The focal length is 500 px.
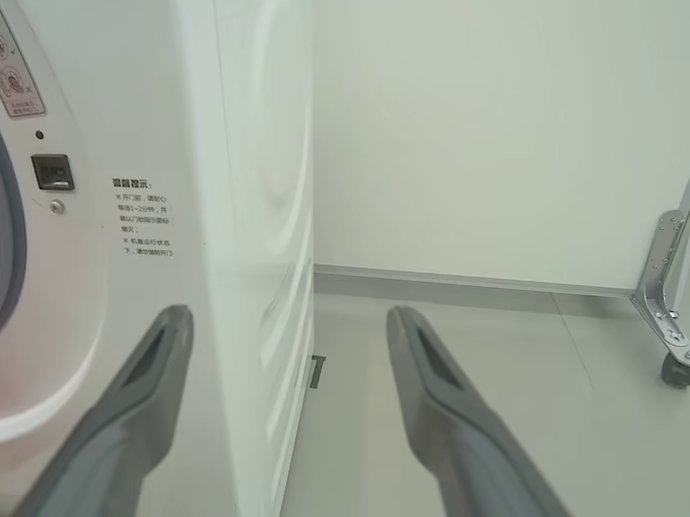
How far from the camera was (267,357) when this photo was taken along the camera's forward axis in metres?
0.437

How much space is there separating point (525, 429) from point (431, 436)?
2.343ft

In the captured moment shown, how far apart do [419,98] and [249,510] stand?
0.625 metres

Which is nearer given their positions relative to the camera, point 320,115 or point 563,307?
point 320,115

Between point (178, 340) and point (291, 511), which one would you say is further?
point (291, 511)

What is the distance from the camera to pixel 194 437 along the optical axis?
1.095ft

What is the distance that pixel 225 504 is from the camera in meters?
0.368

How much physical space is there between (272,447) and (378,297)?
1.789ft

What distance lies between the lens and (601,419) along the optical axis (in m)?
0.755

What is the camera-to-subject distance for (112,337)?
0.292 meters

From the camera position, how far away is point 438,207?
0.883 meters

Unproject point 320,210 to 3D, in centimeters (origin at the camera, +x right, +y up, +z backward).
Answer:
(-4.4, 8.5, -90.3)

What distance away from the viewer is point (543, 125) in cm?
79.8

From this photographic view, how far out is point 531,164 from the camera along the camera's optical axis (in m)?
0.830

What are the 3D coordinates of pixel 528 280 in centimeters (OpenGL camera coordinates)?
(32.1, -4.0, -94.3)

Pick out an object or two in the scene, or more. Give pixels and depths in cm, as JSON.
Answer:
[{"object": "white partition", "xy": [514, 93], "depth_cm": 77.7}]

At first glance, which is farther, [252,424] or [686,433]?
[686,433]

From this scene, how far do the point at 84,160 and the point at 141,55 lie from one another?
7.5cm
